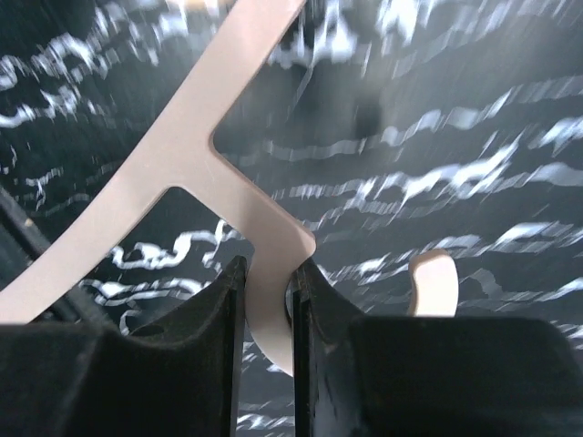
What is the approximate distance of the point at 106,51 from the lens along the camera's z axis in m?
0.19

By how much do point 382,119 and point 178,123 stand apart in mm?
129

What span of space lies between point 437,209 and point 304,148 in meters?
0.10

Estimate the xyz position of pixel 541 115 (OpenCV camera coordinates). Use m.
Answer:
(0.135, -0.058, 0.193)

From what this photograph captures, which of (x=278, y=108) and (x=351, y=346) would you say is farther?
(x=278, y=108)

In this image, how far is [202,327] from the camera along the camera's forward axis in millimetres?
73

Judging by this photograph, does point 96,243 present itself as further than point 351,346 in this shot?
Yes

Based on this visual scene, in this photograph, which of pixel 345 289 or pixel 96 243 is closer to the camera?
pixel 96 243

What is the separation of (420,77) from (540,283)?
18.4 cm

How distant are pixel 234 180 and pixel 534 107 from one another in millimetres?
174

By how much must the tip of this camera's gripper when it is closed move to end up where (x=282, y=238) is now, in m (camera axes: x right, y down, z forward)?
(0.005, -0.011, -0.028)

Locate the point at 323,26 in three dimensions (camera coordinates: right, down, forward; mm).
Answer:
(16, -96, 176)

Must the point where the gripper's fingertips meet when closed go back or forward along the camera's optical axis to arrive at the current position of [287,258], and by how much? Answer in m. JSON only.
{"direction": "back", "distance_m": 0.025}

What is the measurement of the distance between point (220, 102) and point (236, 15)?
24 millimetres

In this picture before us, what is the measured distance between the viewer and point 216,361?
0.267 ft

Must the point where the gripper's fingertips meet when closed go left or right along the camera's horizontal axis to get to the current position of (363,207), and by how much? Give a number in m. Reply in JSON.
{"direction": "right", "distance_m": 0.055}

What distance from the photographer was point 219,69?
102 millimetres

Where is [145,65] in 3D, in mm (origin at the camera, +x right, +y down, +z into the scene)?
(-80, -85, 192)

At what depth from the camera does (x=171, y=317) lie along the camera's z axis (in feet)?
0.27

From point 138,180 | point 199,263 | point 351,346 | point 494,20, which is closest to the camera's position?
point 351,346

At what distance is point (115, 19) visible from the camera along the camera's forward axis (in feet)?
0.59

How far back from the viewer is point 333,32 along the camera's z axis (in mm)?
177

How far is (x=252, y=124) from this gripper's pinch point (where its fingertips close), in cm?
9.5

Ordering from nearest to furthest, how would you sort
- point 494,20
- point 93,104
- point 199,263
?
1. point 494,20
2. point 93,104
3. point 199,263

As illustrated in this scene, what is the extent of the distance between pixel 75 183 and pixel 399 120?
0.699ft

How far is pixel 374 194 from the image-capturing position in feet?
0.75

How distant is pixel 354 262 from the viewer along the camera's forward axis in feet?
0.86
